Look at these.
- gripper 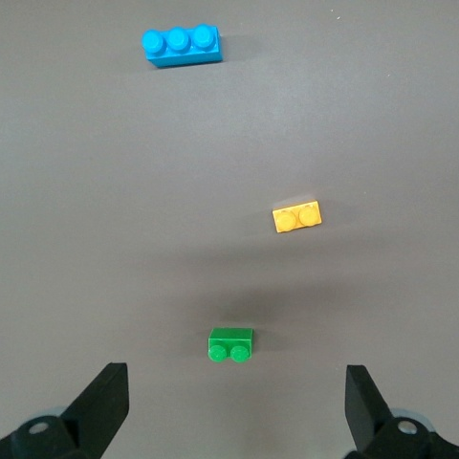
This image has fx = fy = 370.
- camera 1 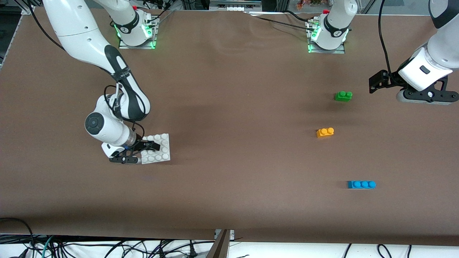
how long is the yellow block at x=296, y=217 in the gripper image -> 2.4 inches
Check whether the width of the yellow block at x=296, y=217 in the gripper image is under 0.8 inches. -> no
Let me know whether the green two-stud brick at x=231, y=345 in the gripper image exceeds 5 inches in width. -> no
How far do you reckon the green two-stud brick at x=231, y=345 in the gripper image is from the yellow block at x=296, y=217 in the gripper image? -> 8.2 inches
